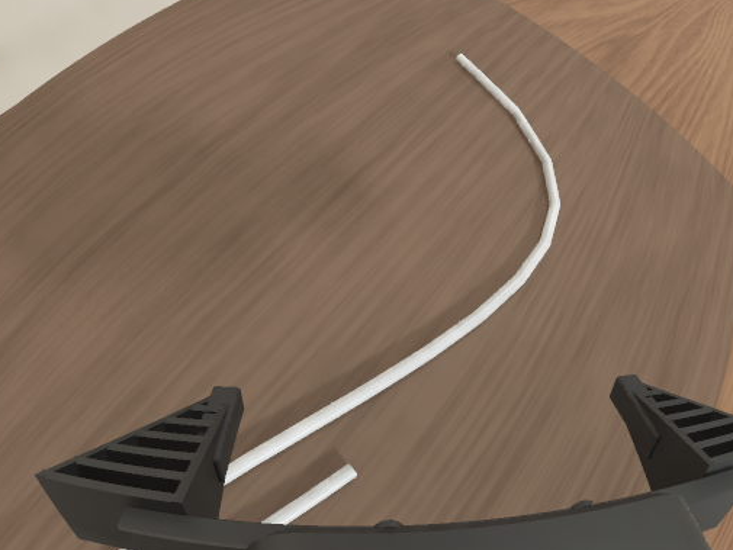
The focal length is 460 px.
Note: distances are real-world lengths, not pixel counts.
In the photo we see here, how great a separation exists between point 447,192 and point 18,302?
0.203 m

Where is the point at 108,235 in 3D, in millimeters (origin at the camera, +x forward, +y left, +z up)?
(175, 112, 17)

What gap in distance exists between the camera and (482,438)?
16.9 centimetres

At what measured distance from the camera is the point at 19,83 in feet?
3.544

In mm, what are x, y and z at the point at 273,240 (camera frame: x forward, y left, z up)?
(189, 39, 15)

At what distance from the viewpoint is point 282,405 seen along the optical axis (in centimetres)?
16.2

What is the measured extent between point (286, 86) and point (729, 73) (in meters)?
0.504

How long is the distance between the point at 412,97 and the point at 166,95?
0.439 feet

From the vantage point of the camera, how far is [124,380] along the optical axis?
0.153 metres

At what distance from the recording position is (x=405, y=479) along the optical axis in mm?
158

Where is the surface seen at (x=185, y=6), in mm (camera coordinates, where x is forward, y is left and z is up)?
(246, 117, 175)

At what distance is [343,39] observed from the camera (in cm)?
25.1

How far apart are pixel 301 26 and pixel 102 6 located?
63.45 inches

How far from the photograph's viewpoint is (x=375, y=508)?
0.498 feet

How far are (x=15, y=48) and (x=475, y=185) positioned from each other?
5.775 ft

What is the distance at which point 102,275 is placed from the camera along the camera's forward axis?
0.168m

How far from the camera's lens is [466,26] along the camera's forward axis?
0.281 metres
